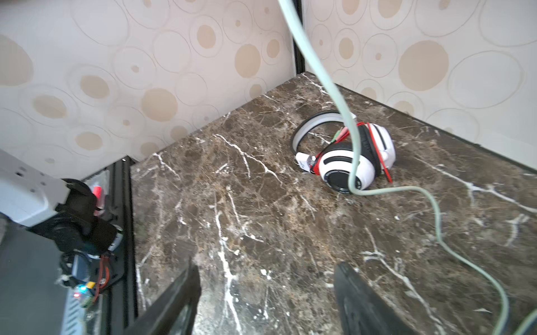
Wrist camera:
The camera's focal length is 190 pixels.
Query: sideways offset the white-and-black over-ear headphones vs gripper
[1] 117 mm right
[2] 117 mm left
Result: [1]
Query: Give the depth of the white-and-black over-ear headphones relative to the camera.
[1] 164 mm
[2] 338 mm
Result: [2]
